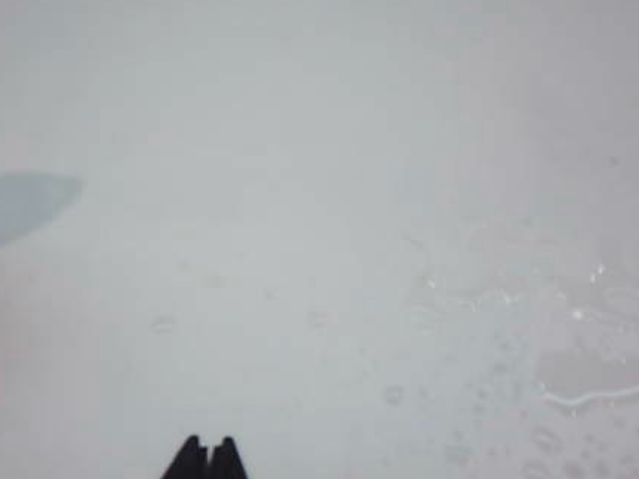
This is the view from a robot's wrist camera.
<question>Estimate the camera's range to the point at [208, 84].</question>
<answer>18 inches</answer>
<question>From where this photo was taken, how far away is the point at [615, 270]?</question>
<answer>12 inches</answer>
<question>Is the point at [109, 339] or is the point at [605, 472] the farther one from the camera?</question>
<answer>The point at [109, 339]</answer>
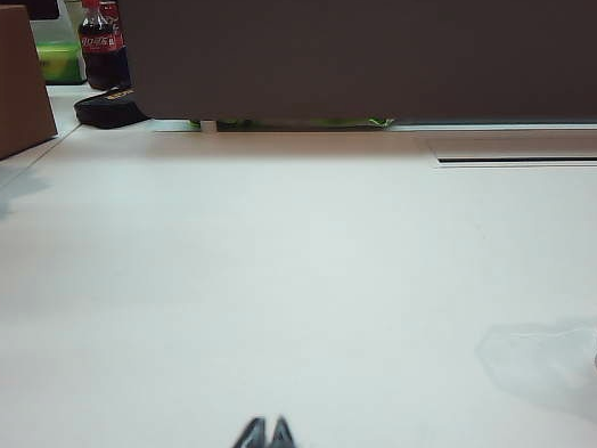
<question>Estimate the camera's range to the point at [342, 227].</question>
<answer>21 inches</answer>
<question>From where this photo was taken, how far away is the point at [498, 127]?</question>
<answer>32 inches</answer>
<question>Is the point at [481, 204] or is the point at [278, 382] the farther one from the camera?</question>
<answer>The point at [481, 204]</answer>
